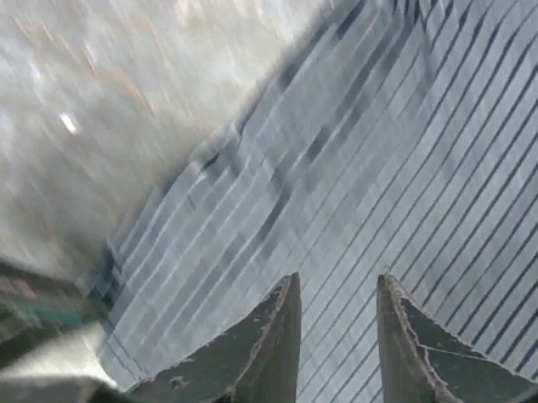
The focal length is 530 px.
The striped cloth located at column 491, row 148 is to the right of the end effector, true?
Yep
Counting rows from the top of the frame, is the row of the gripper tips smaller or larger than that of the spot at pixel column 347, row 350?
Smaller
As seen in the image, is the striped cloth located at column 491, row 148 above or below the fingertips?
Above
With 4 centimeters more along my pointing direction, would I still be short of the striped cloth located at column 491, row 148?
Yep
